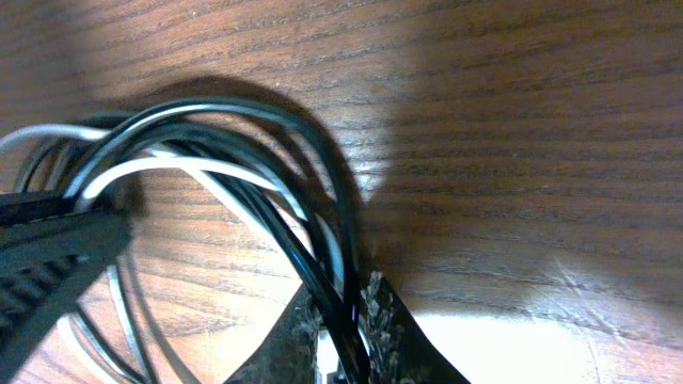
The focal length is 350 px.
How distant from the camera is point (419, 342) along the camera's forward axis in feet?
0.207

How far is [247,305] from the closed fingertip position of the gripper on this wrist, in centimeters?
4.0

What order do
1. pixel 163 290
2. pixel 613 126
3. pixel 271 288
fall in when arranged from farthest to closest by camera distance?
pixel 163 290, pixel 271 288, pixel 613 126

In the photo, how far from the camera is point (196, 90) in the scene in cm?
9.8

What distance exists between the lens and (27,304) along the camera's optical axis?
101mm

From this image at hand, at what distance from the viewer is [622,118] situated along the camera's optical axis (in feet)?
0.206

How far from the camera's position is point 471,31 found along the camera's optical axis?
6.8 cm

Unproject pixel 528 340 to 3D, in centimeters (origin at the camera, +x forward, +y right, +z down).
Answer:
(8.4, 4.7, 3.7)

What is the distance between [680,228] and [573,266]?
0.019 m

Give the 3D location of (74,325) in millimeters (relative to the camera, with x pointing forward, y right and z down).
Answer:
(174, -135, 69)

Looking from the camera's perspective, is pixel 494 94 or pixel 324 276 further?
pixel 324 276

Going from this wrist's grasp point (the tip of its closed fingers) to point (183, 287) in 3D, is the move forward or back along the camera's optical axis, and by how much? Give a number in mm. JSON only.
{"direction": "forward", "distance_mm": 36}

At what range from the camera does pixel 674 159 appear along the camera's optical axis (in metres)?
0.062

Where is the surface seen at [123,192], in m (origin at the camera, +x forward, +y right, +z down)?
(0.124, -0.078, 0.001)

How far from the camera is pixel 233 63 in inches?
3.55

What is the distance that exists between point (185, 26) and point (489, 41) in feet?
0.250

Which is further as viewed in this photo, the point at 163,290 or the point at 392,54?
the point at 163,290

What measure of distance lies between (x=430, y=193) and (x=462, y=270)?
0.021 metres

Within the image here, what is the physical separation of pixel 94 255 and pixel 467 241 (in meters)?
0.117

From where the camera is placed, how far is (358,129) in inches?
3.27

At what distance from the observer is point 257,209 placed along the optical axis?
9.6 centimetres

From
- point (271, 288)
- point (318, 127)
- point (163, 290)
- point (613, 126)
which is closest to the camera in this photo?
point (613, 126)

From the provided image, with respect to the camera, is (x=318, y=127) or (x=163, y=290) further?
(x=163, y=290)

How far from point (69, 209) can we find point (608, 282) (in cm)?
15.6

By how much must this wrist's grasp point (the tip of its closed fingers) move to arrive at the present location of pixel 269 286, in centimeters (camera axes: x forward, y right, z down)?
(1.7, -2.2, -0.4)

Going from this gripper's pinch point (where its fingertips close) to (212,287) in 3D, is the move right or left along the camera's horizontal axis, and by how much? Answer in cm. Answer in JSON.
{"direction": "left", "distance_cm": 4.5}

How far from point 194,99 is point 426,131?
0.209ft
